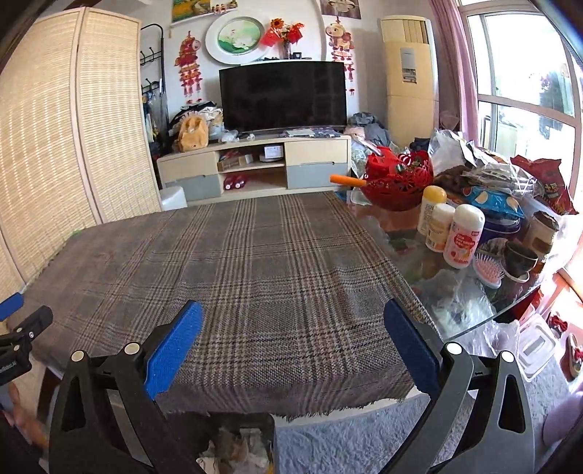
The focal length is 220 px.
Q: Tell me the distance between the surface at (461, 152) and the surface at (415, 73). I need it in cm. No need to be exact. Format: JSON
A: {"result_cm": 144}
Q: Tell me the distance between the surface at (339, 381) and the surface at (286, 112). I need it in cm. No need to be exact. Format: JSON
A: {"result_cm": 194}
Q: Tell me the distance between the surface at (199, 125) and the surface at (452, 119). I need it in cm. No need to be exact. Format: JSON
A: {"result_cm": 206}
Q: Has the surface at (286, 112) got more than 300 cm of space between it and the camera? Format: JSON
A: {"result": false}
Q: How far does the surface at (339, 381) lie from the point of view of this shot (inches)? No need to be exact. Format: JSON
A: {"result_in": 8}
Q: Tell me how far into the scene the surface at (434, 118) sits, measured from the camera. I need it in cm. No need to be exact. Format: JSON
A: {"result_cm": 133}
